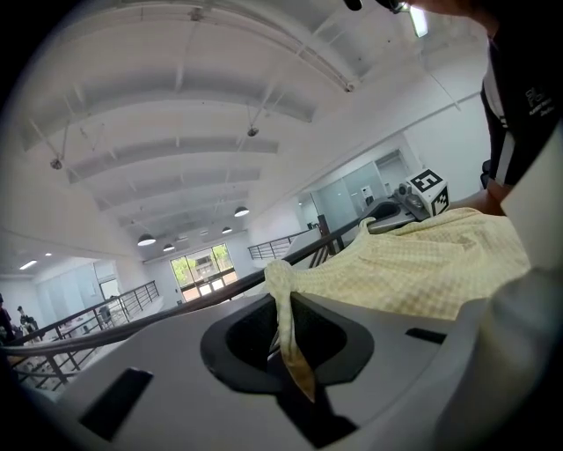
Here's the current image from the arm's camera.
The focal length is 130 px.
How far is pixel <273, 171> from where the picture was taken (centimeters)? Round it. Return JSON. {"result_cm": 471}
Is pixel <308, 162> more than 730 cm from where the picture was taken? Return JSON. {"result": false}
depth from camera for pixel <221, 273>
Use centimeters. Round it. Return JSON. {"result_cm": 745}
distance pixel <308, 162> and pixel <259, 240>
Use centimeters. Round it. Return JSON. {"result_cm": 505}
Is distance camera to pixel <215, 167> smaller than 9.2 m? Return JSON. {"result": true}
